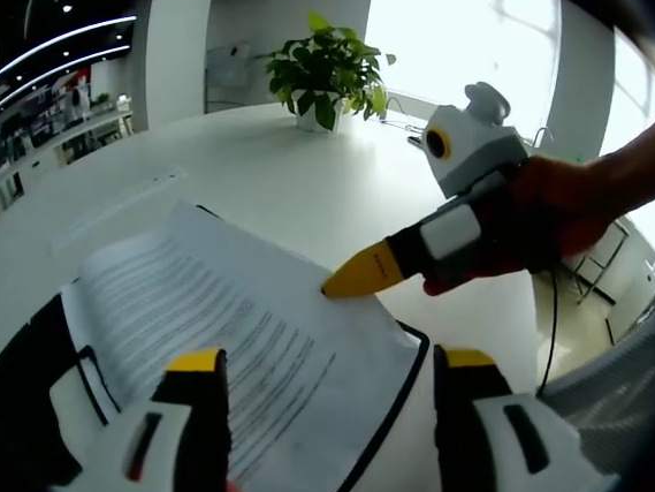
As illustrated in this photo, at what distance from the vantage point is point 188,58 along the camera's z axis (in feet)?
5.517

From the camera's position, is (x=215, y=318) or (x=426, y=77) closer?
(x=215, y=318)

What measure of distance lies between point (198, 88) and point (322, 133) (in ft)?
8.197

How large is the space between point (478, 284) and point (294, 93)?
0.613m

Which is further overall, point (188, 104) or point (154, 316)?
point (188, 104)

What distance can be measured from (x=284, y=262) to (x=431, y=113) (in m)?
2.162

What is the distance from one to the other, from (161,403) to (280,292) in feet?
0.477

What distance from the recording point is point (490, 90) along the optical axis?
11.4 centimetres

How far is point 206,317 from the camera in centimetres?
16.6

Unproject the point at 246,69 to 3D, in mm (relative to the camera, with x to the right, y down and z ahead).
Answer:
(-989, -2131, 2263)

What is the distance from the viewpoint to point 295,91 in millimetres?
555

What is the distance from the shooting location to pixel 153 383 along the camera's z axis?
11.4cm

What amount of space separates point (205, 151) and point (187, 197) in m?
0.221

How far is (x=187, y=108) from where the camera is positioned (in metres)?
2.088

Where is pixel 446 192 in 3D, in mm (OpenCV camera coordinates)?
(98, -43, 181)

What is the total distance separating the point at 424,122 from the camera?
4.290 feet

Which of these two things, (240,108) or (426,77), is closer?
(240,108)

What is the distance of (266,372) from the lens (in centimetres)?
14.1

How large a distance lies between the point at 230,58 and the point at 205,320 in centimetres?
334.6

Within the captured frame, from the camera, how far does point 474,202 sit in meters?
0.119

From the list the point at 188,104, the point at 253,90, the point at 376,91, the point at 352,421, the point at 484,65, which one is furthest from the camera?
the point at 253,90

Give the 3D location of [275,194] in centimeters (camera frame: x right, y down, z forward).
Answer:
(-7.5, -7.5, 34.1)

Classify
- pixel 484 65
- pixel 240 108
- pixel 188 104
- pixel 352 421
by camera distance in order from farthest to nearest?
pixel 188 104, pixel 484 65, pixel 240 108, pixel 352 421
